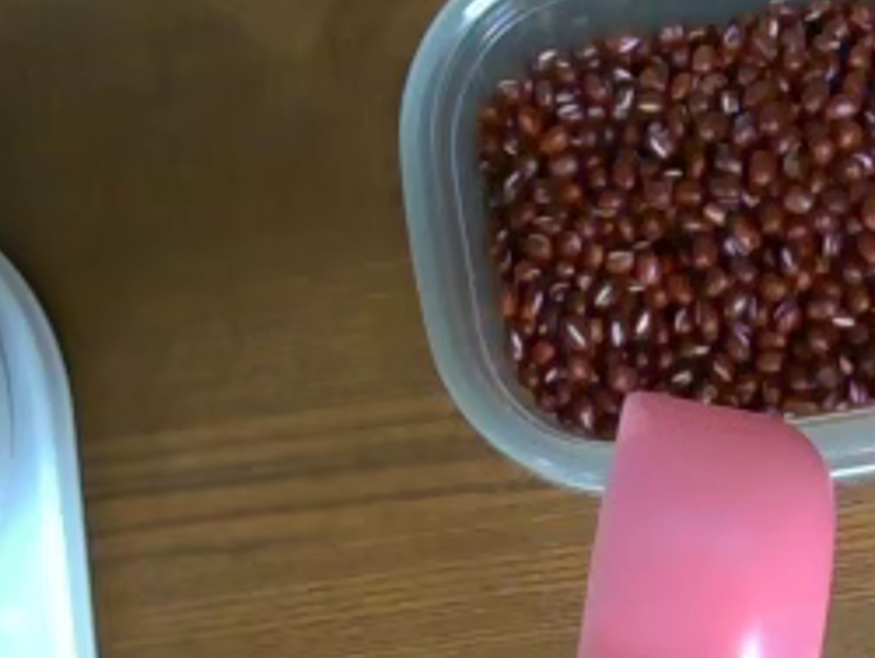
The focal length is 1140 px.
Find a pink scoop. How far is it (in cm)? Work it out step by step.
Pixel: (715, 523)
Endpoints: (587, 610), (822, 649)
Span in the image = √((822 - 587)² + (649 - 610)²) = 238 px
Real span ≈ 2.3 cm
Distance from the camera = focal length × real span / span in the image = 1140 × 2.3 / 238 = 11.0 cm
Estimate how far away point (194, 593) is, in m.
0.33
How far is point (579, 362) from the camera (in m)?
0.25
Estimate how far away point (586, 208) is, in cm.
25.3
